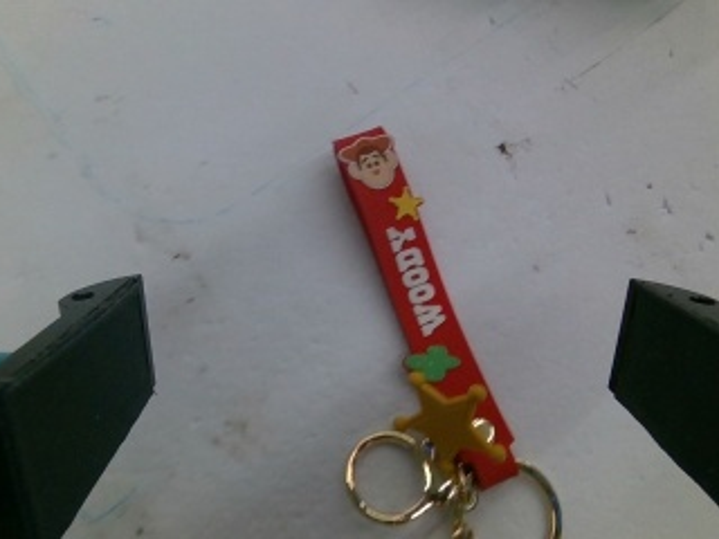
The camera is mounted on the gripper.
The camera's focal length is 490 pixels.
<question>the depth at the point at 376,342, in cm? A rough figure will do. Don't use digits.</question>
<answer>Fifteen centimetres</answer>
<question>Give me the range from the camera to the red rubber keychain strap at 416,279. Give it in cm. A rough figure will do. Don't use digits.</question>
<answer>Fifteen centimetres</answer>
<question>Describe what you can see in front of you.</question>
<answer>A red keychain strap with the word WOODY, a cartoon face in a cowboy hat, stars and gold rings lies on a whitish surface with scattered marks and smudges. Your two dark gripper fingers are visible at the left and right edges, with the keychain lying between them.</answer>
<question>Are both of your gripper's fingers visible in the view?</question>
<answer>Yes, both are visible.</answer>
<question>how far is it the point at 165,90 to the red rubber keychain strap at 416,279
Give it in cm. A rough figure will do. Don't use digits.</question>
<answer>Eleven centimetres</answer>
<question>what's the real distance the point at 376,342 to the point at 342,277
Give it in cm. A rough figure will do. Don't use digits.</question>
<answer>Two centimetres</answer>
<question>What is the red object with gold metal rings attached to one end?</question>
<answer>It is a keychain with a red strap.</answer>
